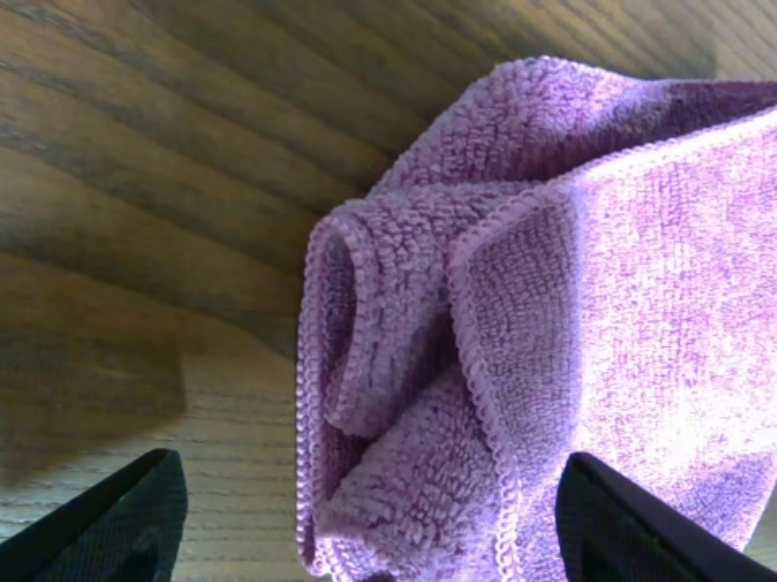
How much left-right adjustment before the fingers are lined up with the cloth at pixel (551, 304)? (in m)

Right by 0.038 meters

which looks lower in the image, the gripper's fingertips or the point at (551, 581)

The point at (551, 581)

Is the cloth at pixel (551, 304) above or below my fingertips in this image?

Above

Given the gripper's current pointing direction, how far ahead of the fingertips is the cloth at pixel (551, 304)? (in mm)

24 millimeters

